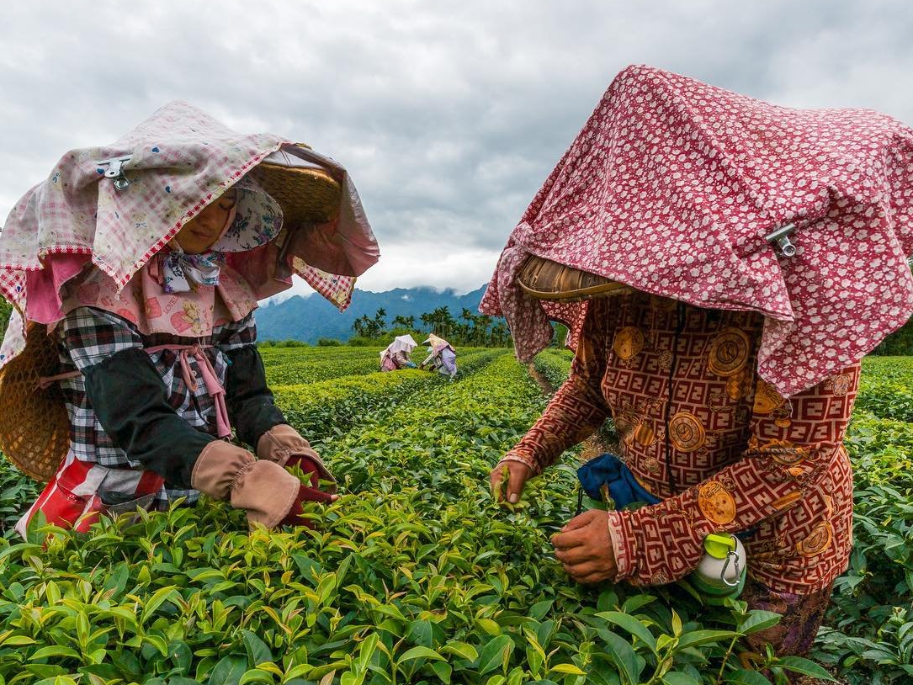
What is the depth value of the tea picker in plaid shirt at (165, 321) in cm?
Answer: 131.0
Ranking the pink floral cloth head covering at (720, 211) and the patterned sleeve at (749, 486) by distance from the camera, which comes out farther?
Answer: patterned sleeve
Depth of the spot at pixel (724, 256) from the viewer in cm?
Answer: 85.6
